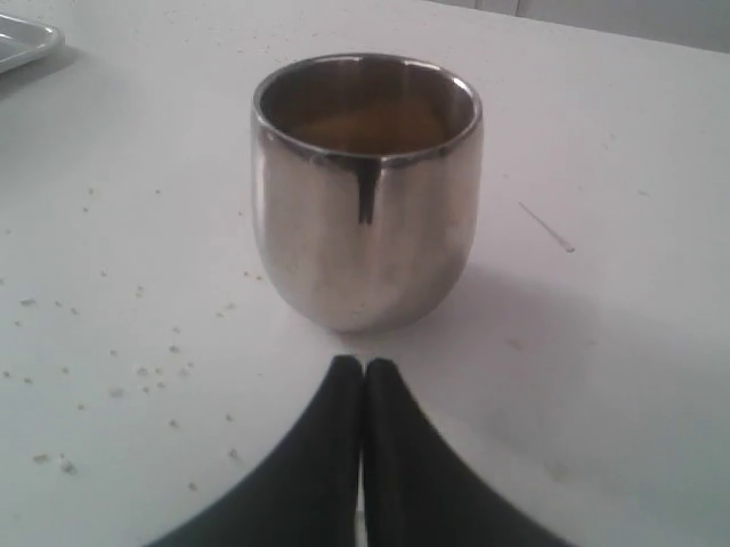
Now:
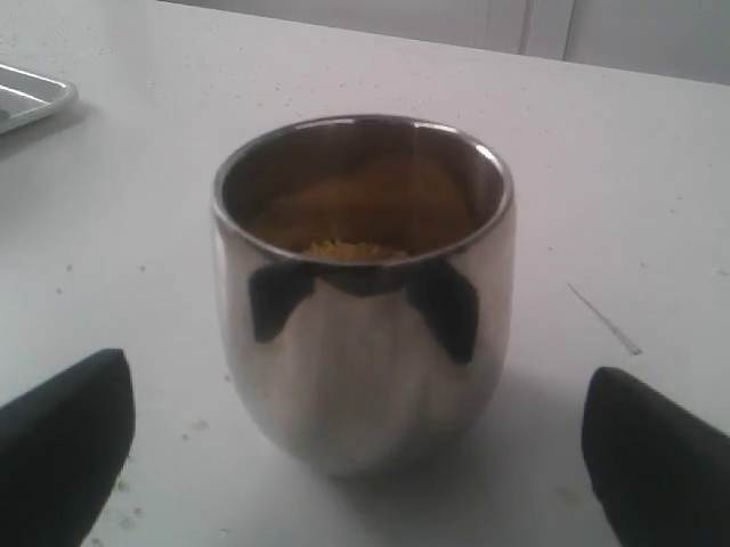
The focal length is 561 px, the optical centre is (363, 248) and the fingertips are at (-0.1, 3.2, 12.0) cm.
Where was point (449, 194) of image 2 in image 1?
[430, 123]
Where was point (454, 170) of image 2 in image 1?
[434, 103]
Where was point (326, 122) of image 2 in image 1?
[337, 58]
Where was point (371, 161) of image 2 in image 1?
[369, 92]
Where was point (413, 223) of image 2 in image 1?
[402, 146]
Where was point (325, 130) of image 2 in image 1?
[337, 65]
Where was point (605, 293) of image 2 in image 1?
[548, 208]
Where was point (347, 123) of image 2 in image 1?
[353, 60]
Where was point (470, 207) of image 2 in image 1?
[446, 132]
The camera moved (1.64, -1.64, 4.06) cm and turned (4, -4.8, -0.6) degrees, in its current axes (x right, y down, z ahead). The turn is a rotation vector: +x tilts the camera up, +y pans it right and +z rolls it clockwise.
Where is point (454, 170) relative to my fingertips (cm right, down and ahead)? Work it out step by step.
Match in image 1: (434, 103)
Lens distortion: small
Corrected for the turn = (434, 103) rotated by (-4, 4.8, 0.6) degrees = (482, 143)
Shift in x = 482 - 454 = 28 px
Pixels from centre = 482 - 363 = 119 px
Depth = (focal length * move right - pixels from centre * move ahead) / shift = (561 * 1.64 - 119 * 4.06) / 28 = (920.04 - 483.14) / 28 = 436.9 / 28 = 15.6 cm
Right of the camera = (x - centre x) * depth / focal length = (454 - 363) * 15.6 / 561 = 2.5 cm
Down from the camera = (y - centre y) * depth / focal length = (170 - 248) * 15.6 / 561 = -2.2 cm
Offset = (right, down, depth) - fingertips = (2.5, -2.2, 15.6) - (-0.1, 3.2, 12.0) = (2.6, -5.4, 3.6) cm
Would the fingertips close on that exact spot? no
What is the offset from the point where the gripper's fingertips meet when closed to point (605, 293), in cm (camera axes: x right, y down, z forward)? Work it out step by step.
Match in image 1: (548, 208)
Lens distortion: small
Corrected for the turn = (548, 208) rotated by (-4, 4.8, 0.6) degrees = (601, 249)
Shift in y = 249 - 293 = -44 px
Pixels from centre = 249 - 248 = 1 px
Depth = (focal length * move down - pixels from centre * move ahead) / shift = (561 * (-1.64) - 1 * 4.06) / (-44) = (-920.04 - 4.06) / (-44) = -924.1 / (-44) = 21.0 cm
Right of the camera = (x - centre x) * depth / focal length = (605 - 363) * 21.0 / 561 = 9.1 cm
Down from the camera = (y - centre y) * depth / focal length = (293 - 248) * 21.0 / 561 = 1.7 cm
Offset = (right, down, depth) - fingertips = (9.1, 1.7, 21.0) - (-0.1, 3.2, 12.0) = (9.2, -1.5, 9.0) cm
Would the fingertips close on that exact spot? no
